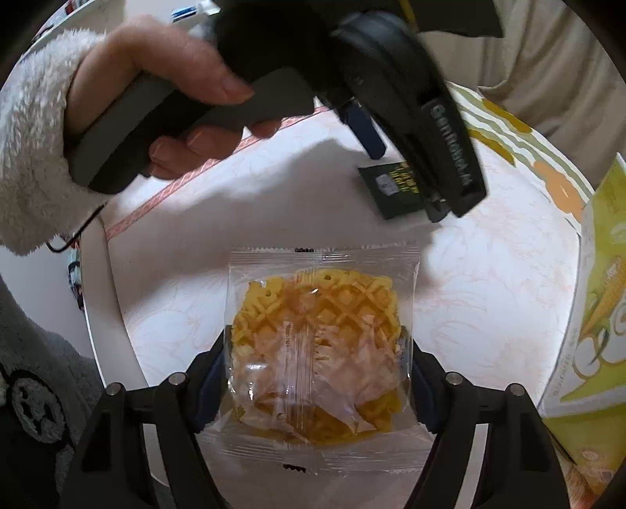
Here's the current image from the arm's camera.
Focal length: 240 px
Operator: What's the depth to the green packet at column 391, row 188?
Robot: Looks like 16.3 cm.
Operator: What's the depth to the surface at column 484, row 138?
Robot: Looks like 50.9 cm.
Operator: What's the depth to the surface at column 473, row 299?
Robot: Looks like 13.0 cm.
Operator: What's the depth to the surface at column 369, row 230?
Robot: Looks like 15.9 cm.
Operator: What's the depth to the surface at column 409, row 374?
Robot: Looks like 8.5 cm.
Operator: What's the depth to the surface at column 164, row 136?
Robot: Looks like 7.3 cm.
